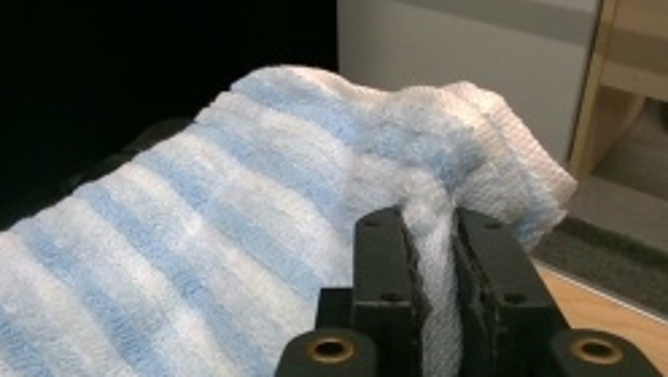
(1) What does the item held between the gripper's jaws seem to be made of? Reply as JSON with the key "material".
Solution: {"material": "fabric"}
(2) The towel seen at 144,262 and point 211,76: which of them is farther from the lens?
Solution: point 211,76
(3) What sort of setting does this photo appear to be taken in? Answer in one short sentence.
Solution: It appears to be indoors, with a light wood surface at the lower right and a pale grey panel in the background.
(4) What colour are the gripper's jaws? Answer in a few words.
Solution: Black
